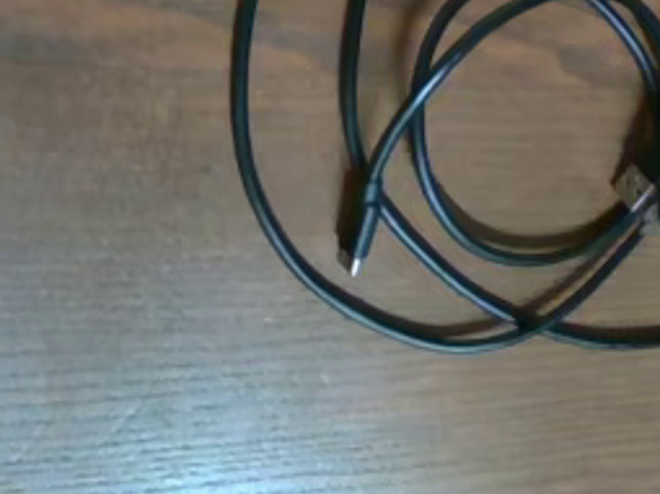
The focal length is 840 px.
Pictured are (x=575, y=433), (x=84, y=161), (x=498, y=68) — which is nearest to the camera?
(x=84, y=161)

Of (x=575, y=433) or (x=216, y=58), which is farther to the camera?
(x=575, y=433)

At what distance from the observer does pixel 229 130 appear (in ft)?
0.827

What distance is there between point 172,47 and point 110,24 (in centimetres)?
1.6

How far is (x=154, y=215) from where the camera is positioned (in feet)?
0.820

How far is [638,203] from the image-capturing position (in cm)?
28.2

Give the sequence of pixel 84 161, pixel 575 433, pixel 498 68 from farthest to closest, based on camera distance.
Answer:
pixel 575 433 → pixel 498 68 → pixel 84 161

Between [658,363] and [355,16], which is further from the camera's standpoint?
[658,363]

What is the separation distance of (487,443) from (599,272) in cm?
7.1

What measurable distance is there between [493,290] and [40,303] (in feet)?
0.436

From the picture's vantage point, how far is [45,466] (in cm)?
25.2

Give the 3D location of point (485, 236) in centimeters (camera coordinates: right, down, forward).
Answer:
(5.1, -0.3, 27.3)

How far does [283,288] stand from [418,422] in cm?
6.4

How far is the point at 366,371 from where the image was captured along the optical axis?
27.0cm

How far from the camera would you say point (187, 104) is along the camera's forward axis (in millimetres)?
249

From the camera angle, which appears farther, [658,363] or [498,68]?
[658,363]

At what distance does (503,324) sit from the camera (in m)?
0.278

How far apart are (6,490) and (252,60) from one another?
5.36 inches

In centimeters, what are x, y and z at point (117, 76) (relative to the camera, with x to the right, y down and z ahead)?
(-5.4, -4.5, 24.4)

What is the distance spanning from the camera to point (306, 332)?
0.866 ft

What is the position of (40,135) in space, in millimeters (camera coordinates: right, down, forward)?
(-73, -28, 242)

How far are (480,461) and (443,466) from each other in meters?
0.013

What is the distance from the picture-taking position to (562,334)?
0.924ft
